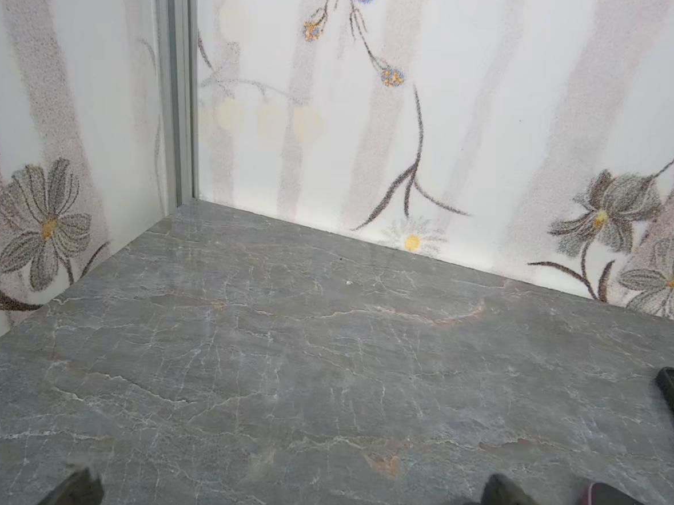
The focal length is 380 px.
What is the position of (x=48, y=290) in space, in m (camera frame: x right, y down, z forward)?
(-0.278, 0.034, 0.334)

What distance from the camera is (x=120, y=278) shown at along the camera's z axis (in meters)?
0.329

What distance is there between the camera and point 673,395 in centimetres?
33.1

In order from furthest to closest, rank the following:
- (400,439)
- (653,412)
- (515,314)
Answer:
(515,314)
(653,412)
(400,439)

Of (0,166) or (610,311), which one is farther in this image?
(610,311)

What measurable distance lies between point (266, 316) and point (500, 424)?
19.0 centimetres

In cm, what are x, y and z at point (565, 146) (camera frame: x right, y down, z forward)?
(23.7, -10.4, 44.6)

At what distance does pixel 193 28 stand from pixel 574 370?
19.91 inches

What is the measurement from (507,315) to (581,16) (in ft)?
0.888

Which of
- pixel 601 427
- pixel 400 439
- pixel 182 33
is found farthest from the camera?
pixel 182 33

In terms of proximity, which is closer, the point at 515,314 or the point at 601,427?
the point at 601,427

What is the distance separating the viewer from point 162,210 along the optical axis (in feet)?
1.635

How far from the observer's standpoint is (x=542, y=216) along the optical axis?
0.478 m

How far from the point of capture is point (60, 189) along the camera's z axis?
328 mm

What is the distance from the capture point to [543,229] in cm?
48.3

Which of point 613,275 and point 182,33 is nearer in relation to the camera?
point 182,33

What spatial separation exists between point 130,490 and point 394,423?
166 mm

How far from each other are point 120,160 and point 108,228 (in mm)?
73

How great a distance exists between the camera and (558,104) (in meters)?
0.432

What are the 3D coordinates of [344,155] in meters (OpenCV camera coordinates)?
(0.006, -0.111, 0.481)

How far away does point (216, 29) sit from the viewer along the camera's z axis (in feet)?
1.447

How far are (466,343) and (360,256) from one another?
0.146 meters

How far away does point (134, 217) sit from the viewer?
0.444 m
